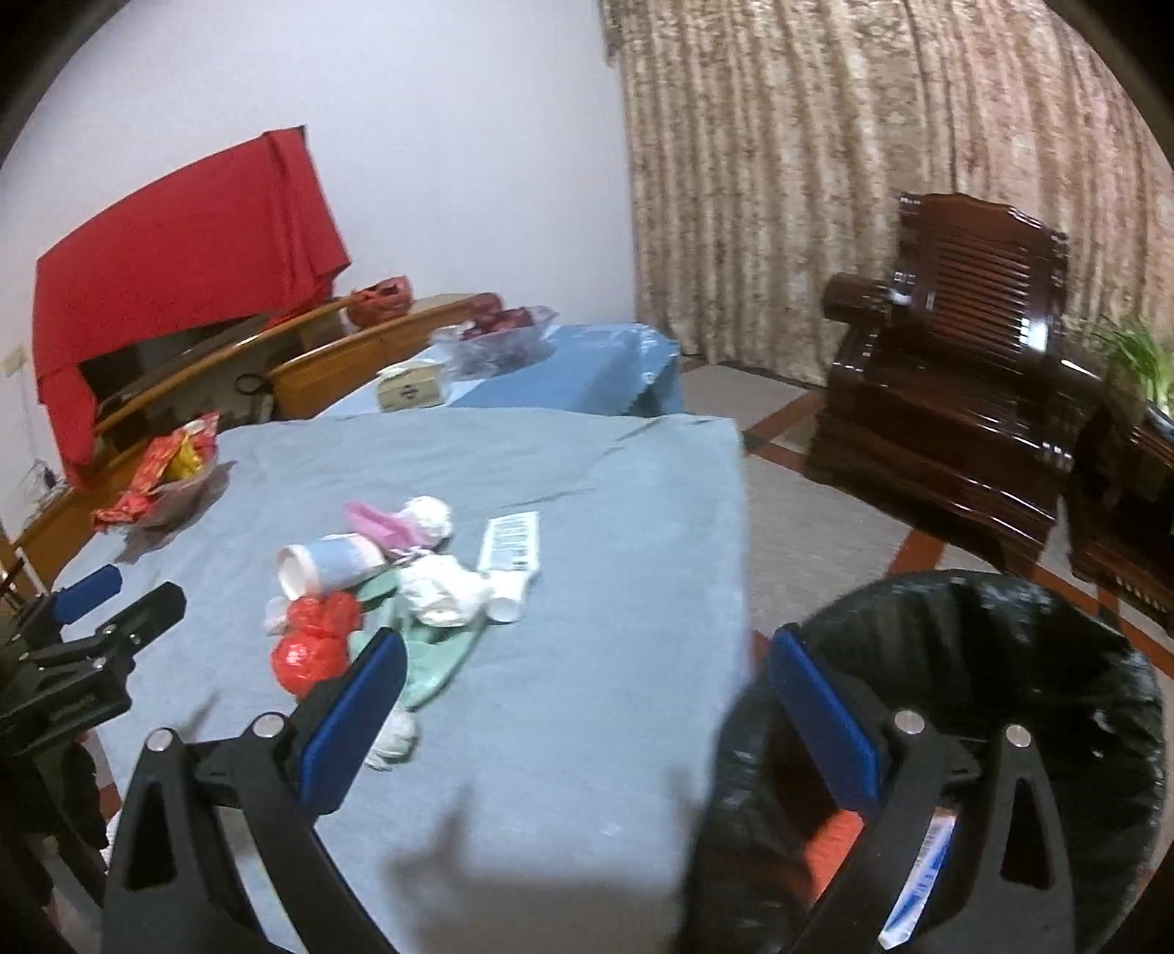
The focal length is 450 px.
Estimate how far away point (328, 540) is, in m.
0.328
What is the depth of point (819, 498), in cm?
121.1
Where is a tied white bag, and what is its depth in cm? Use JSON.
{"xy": [442, 594], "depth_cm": 27.5}
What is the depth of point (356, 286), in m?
1.516
